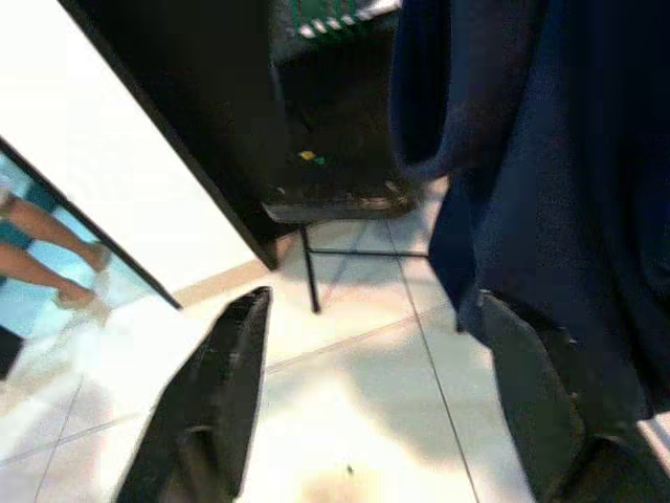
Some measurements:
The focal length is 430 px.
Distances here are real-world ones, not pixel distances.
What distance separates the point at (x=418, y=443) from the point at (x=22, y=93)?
Approximately 102.7 cm.
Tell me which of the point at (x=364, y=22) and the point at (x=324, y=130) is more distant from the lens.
My answer is the point at (x=324, y=130).
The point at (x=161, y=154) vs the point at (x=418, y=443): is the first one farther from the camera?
yes
